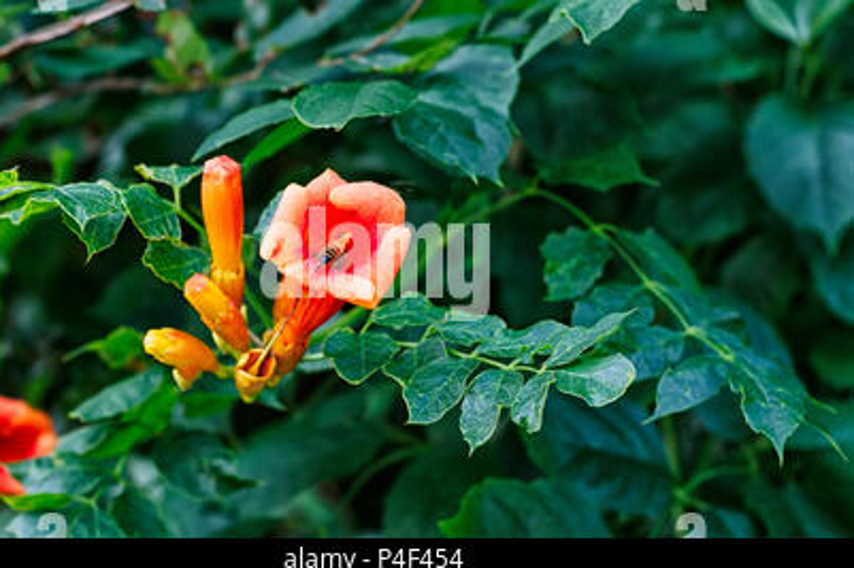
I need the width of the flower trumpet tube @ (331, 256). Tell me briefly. Around 4.1 centimeters across.
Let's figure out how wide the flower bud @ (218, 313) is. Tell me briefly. roughly 1.1 centimeters
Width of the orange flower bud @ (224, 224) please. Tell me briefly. Probably around 1.2 centimeters.
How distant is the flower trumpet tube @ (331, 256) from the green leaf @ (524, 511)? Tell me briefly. They're about 15.3 centimeters apart.
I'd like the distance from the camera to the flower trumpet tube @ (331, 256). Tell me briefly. Estimated at 44.0 centimeters.
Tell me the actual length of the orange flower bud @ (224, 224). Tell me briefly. Looks like 4.6 centimeters.
